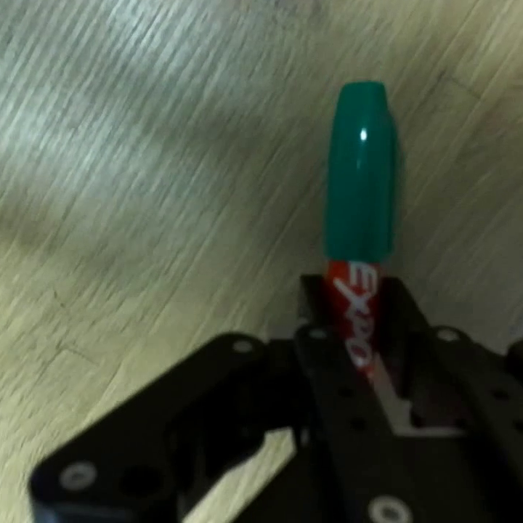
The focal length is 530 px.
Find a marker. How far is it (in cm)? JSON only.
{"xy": [365, 158], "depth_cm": 15.0}
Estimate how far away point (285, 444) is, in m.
0.21
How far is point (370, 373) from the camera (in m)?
0.16
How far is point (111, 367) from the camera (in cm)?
20.2
